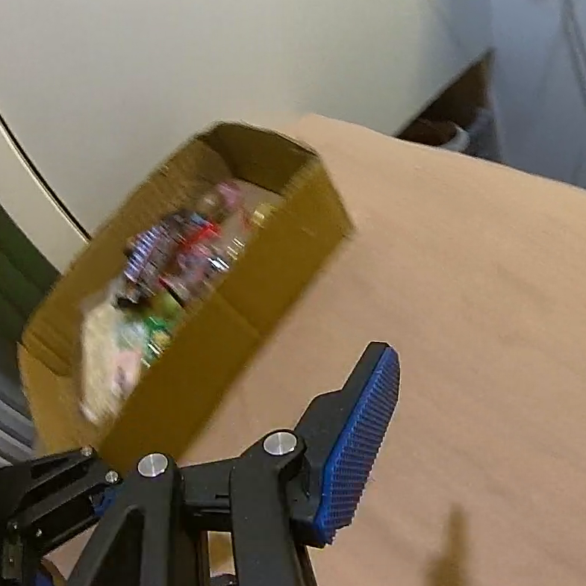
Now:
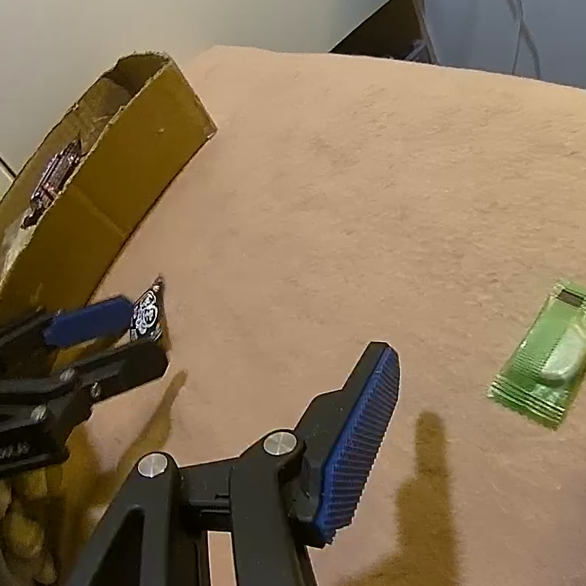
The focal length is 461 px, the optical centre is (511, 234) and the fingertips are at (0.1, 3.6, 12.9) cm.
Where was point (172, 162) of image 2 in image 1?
[314, 263]
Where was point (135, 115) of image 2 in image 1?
[283, 216]
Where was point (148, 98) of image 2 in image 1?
[297, 199]
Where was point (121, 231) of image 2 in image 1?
[255, 331]
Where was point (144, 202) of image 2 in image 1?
[283, 304]
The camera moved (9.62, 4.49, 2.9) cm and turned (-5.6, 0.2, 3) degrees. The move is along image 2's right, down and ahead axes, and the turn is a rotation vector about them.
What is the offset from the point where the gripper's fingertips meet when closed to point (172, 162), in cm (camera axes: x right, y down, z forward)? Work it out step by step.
Match in image 1: (314, 263)
Lens distortion: too large to triangulate
Estimated depth ≈ 23.5 cm
Right of the camera ≈ -21.8 cm
Down from the camera ≈ -4.7 cm
Offset = (right, down, depth) - fingertips = (-21.8, -4.7, 23.5) - (0.1, 3.6, 12.9) = (-21.9, -8.3, 10.6) cm
If I closed now, would that point be between the fingertips? no
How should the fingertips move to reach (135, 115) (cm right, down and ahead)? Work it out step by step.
Match in image 1: (283, 216)
Lens distortion: too large to triangulate
Estimated depth ≈ 19.8 cm
Right of the camera ≈ -22.3 cm
Down from the camera ≈ -7.1 cm
Offset = (right, down, depth) - fingertips = (-22.3, -7.1, 19.8) - (0.1, 3.6, 12.9) = (-22.4, -10.7, 6.9) cm
If I closed now, would that point be between the fingertips? no
